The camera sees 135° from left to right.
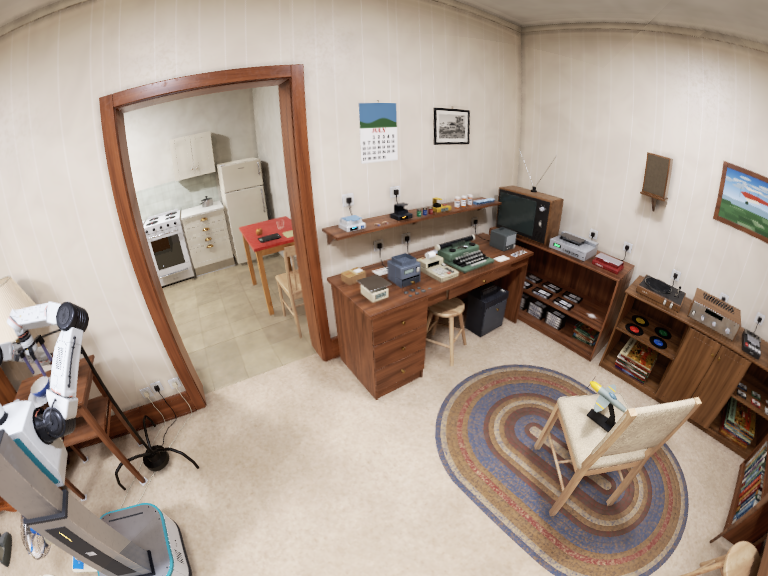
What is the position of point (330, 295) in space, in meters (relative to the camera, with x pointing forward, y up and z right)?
(2.388, -0.056, -0.396)

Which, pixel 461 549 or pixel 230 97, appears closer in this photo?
pixel 461 549

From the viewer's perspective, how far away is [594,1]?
1.317 metres

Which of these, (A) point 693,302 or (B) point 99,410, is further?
(A) point 693,302

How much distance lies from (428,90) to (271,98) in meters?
2.136

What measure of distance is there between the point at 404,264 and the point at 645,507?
223.1 cm

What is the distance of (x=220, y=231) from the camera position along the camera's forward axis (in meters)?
4.029

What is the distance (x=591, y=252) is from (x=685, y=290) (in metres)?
0.937

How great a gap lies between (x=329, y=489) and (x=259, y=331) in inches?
70.76

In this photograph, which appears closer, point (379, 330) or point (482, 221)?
point (379, 330)

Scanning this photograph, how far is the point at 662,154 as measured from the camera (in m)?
1.739

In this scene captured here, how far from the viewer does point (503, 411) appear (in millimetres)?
2045

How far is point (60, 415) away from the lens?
632 mm

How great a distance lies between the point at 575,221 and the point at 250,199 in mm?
3921

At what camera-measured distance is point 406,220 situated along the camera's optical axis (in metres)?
2.224

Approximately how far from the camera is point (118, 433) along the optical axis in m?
1.715

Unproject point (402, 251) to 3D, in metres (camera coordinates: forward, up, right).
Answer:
(2.608, 0.294, 0.149)

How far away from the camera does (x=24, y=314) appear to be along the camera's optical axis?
692 millimetres

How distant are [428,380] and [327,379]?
0.771 meters

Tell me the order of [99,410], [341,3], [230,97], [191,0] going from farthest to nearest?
[230,97] → [341,3] → [99,410] → [191,0]

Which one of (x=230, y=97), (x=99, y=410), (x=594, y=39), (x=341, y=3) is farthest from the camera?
(x=230, y=97)

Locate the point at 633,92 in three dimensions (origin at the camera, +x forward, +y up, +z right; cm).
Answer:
(173.5, 157.6, 201.1)

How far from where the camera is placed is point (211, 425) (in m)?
1.954
